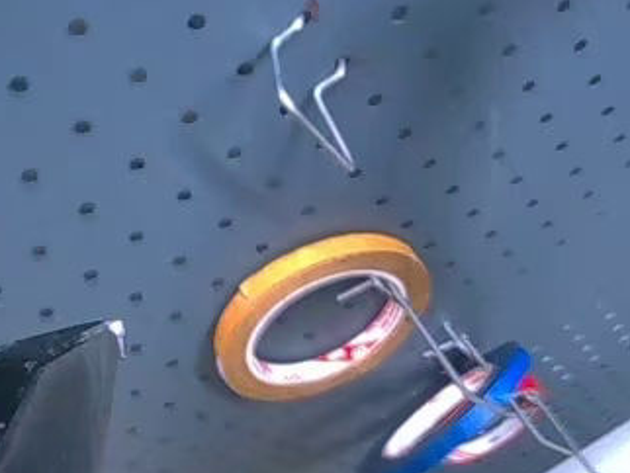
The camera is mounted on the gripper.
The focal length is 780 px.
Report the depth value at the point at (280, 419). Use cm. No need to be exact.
41cm
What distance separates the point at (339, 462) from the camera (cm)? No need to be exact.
48cm
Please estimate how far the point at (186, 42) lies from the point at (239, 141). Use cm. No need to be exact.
4cm
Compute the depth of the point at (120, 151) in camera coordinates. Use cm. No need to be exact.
25cm
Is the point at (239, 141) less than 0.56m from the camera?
Yes
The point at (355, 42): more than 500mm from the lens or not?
No
